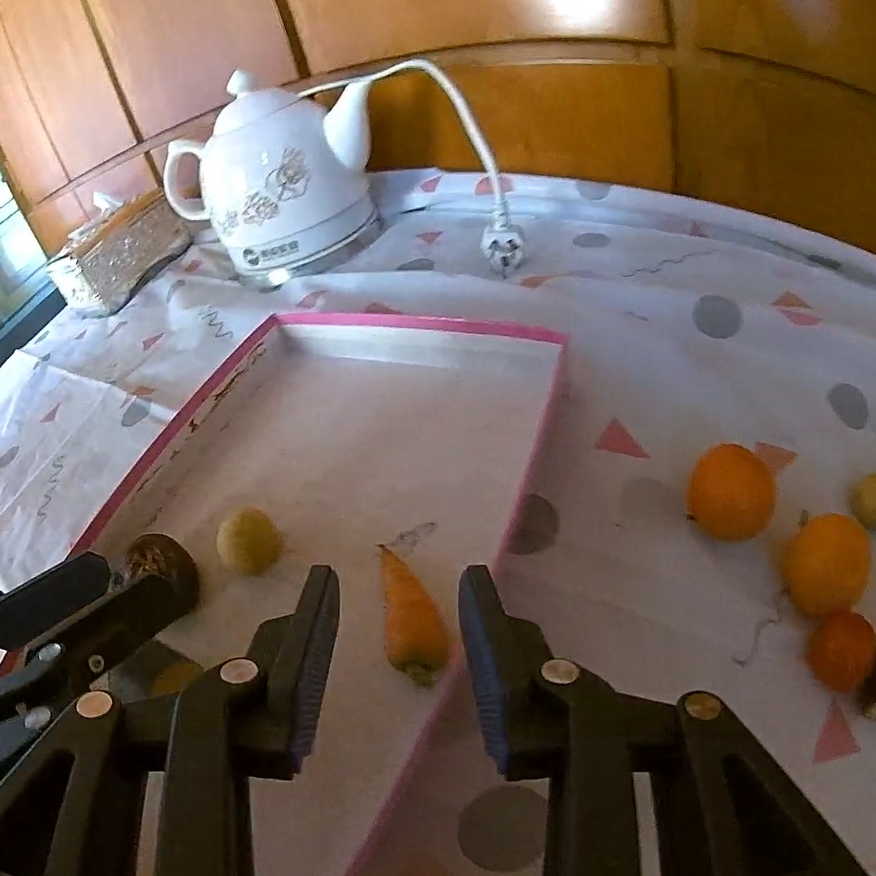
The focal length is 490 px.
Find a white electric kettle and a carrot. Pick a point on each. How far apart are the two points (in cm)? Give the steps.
White electric kettle: pixel (290, 206), depth ≈ 35.5 cm
Carrot: pixel (413, 621), depth ≈ 15.5 cm
Gap in the image plane ≈ 27.1 cm
Depth gap = 35.5 − 15.5 = 20.0 cm
Total distance = √(gap in the image plane² + depth gap²) = √(27.1² + 20.0²) = 33.7 cm
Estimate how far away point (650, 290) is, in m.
0.263
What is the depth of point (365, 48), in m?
0.359
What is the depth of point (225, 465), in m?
0.255
